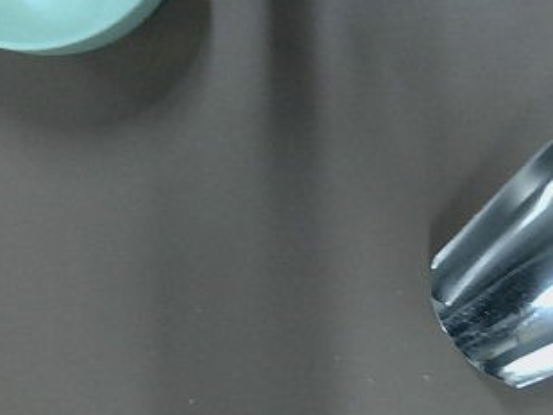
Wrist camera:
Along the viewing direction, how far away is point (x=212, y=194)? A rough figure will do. 41 centimetres
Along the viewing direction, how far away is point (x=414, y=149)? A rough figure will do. 40 centimetres
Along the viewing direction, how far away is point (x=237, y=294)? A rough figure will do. 40 centimetres
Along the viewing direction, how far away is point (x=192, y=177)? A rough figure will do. 42 centimetres
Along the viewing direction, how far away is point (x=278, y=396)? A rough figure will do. 40 centimetres
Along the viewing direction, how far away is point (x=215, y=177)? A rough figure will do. 41 centimetres
